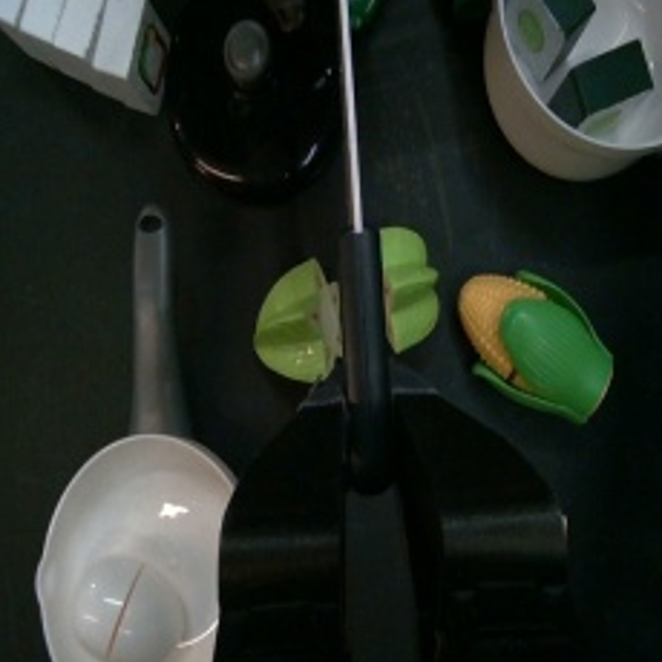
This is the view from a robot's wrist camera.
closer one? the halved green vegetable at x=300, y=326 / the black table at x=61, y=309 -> the halved green vegetable
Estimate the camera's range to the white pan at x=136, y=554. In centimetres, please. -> 24.6 cm
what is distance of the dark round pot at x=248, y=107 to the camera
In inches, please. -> 10.2 in
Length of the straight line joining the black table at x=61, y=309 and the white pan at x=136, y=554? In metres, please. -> 0.119 m
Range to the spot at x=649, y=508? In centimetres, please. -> 24.1 cm
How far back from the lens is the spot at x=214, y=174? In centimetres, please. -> 26.3 cm
